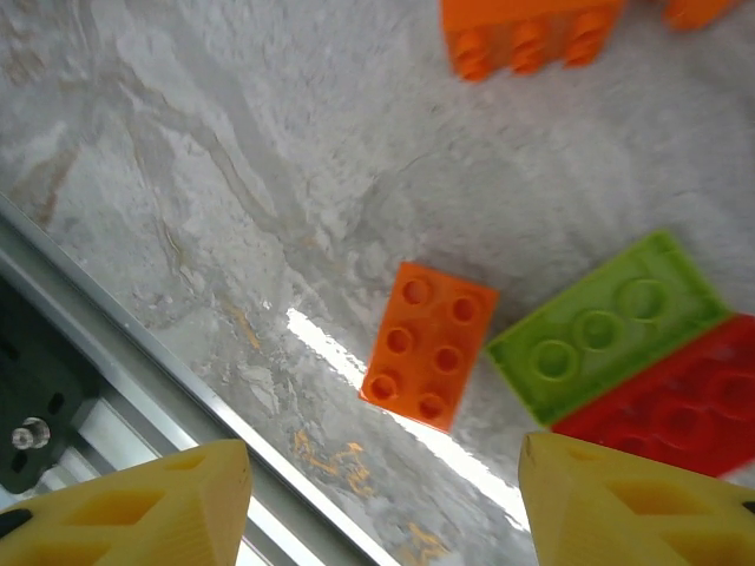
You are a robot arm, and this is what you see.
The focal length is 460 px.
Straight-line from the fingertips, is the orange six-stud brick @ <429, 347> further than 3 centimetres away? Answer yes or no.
Yes
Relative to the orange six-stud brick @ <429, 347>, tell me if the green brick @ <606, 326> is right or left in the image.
right
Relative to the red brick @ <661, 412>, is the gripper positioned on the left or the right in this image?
left
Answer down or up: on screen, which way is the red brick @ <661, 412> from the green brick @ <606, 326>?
down
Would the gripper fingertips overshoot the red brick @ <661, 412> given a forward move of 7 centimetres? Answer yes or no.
Yes
